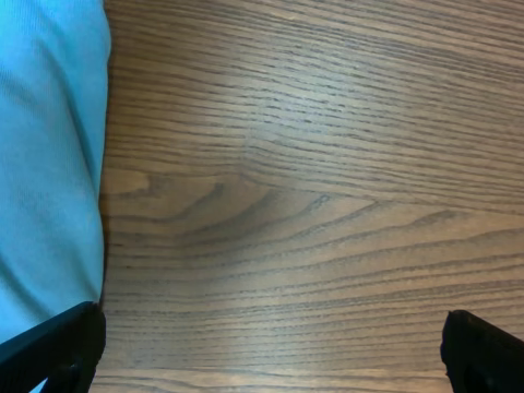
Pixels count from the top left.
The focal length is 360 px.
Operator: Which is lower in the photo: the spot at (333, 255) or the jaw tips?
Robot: the jaw tips
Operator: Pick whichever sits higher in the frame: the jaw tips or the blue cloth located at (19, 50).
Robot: the blue cloth located at (19, 50)
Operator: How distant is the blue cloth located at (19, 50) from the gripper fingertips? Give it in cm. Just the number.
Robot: 16
